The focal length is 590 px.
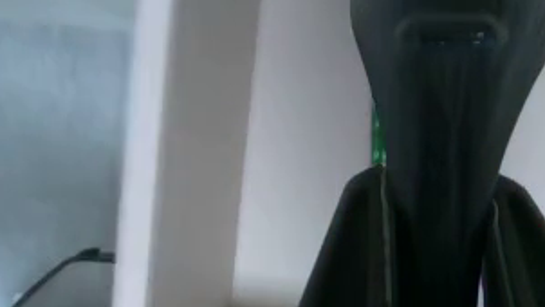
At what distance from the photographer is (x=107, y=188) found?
957 millimetres

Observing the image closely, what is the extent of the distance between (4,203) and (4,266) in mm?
100

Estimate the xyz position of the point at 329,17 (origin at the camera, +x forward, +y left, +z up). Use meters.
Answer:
(0.444, -0.043, 0.100)

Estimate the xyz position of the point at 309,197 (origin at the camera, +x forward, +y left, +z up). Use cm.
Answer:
(45.7, -2.9, -3.4)

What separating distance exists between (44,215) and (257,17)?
2.191ft

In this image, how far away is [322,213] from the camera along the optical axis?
0.45 meters

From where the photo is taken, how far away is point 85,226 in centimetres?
96.9

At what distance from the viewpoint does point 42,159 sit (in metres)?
0.99

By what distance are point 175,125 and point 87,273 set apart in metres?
0.31

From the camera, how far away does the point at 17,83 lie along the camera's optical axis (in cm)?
100.1

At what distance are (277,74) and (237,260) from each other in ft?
0.48

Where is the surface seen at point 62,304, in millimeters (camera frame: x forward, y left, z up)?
(583, 190, -141)

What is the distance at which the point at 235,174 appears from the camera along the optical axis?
0.45 metres

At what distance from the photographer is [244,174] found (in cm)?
46.7

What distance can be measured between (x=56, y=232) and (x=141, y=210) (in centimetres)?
72.0

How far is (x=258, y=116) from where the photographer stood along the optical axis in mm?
464

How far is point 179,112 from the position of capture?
336 mm

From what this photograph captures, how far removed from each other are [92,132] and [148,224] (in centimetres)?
67.8
